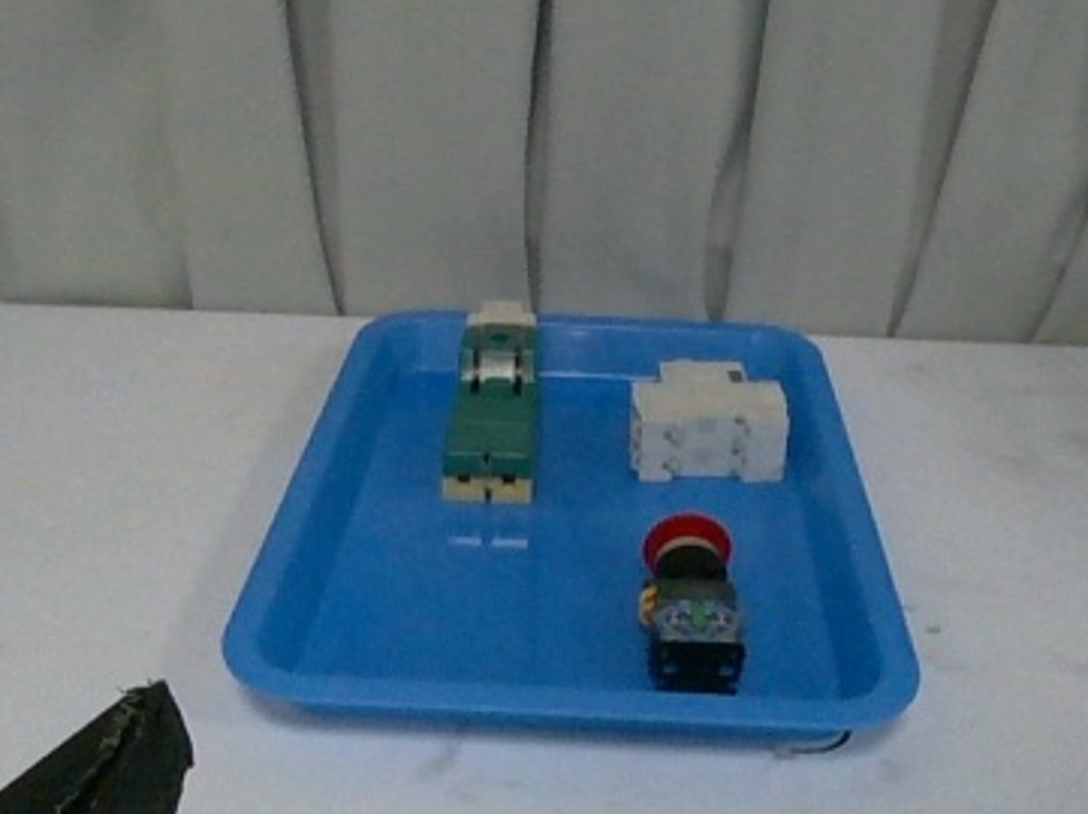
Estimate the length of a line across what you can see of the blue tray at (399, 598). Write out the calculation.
Real size ≈ 26.1 cm
Edges: (283, 506), (878, 539)
Size in the image = √((878 - 283)² + (539 - 506)²) = 596 px
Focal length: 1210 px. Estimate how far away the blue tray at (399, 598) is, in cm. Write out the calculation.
Depth = focal length · real size / size in the image = 1210 · 26.1 / 596 = 53.0 cm
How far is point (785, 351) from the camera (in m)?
0.677
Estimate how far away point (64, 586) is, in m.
0.534
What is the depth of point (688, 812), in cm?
43.5
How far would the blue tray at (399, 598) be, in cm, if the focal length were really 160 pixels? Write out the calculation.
Depth = focal length · real size / size in the image = 160 · 26.1 / 596 = 7.0 cm
